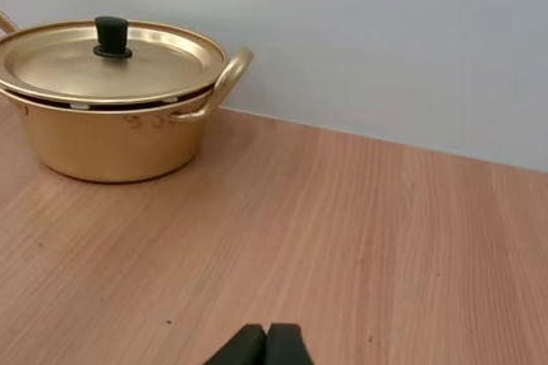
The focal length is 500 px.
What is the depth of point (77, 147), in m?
0.337
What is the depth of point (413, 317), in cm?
30.2
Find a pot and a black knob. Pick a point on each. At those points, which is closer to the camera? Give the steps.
Pot: pixel (114, 96), depth ≈ 31.9 cm
Black knob: pixel (111, 29), depth ≈ 35.3 cm
Depths: 31.9 < 35.3
Answer: pot
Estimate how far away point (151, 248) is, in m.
0.317
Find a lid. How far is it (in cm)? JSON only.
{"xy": [109, 59], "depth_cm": 35.8}
